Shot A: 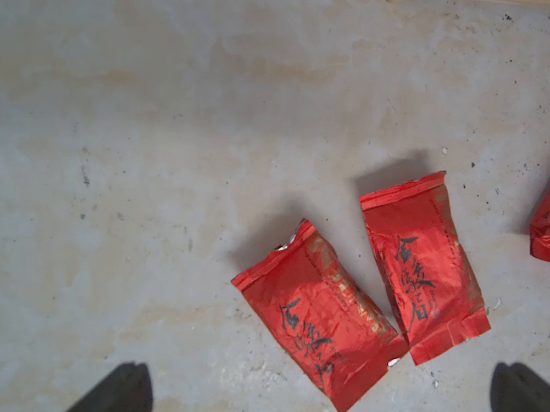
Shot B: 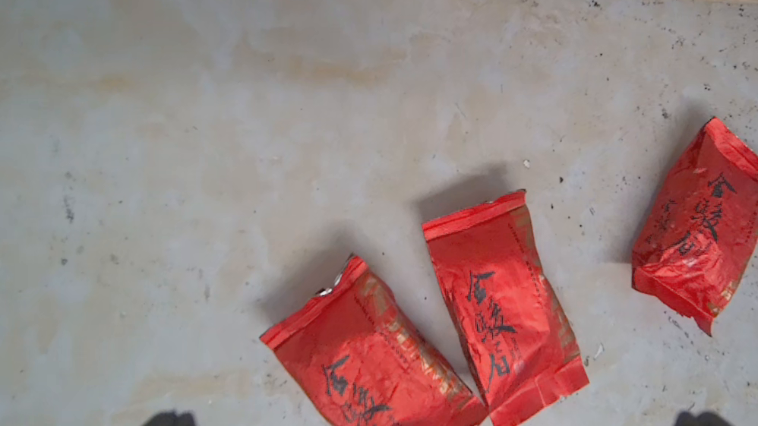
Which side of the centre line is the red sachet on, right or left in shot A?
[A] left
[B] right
B
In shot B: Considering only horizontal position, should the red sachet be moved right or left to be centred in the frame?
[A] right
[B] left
B
